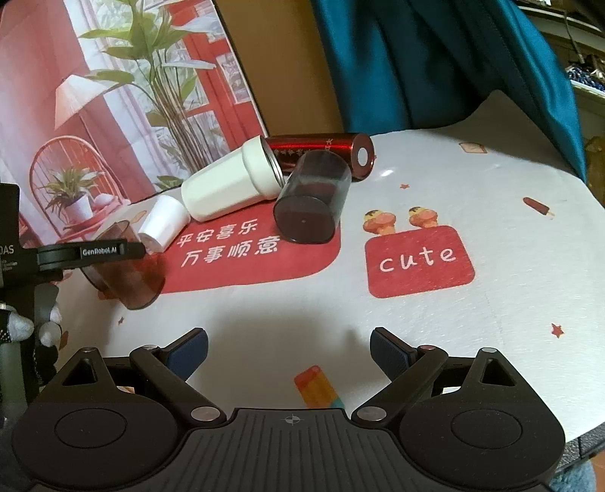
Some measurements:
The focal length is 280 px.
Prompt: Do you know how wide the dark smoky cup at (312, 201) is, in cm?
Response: ~6.2 centimeters

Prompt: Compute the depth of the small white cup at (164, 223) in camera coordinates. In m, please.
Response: ~0.366 meters

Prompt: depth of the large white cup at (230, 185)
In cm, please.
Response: ~34.7 centimeters

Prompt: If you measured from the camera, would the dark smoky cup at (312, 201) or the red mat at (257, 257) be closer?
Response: The dark smoky cup

